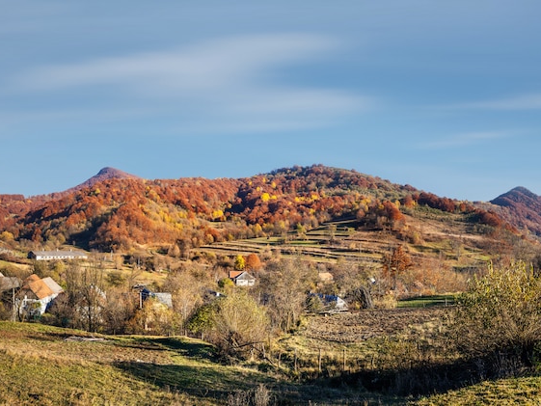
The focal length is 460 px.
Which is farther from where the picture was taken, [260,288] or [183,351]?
[260,288]

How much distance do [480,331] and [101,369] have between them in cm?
1622

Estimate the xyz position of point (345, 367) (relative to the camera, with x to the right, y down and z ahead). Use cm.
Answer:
(407, 895, 2525)

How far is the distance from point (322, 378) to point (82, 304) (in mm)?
35022

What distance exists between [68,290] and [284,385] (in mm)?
40038

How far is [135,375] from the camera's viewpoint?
20060 millimetres

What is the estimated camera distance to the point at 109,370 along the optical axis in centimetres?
2011

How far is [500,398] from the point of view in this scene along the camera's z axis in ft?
44.6

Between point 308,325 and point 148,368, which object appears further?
point 308,325

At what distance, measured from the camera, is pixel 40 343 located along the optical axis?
1058 inches

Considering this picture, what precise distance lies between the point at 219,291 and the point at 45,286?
27015mm

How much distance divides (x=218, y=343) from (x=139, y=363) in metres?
6.68

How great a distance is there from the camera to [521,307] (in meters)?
18.3

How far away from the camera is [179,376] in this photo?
69.1 ft

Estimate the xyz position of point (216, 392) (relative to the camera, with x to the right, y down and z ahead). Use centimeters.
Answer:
(-217, 763, 1858)

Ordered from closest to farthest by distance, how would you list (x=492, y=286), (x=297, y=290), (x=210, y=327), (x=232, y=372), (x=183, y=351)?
1. (x=492, y=286)
2. (x=232, y=372)
3. (x=183, y=351)
4. (x=210, y=327)
5. (x=297, y=290)

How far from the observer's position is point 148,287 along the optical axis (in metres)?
78.6

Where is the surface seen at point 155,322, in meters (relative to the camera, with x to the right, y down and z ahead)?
(-12.59, 13.12, 50.60)

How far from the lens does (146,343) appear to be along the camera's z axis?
30.6 m

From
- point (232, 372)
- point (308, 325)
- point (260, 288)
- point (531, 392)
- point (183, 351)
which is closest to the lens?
point (531, 392)

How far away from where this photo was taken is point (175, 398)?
16.8 meters

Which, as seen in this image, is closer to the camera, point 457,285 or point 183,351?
point 183,351

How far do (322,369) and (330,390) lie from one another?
4.53m
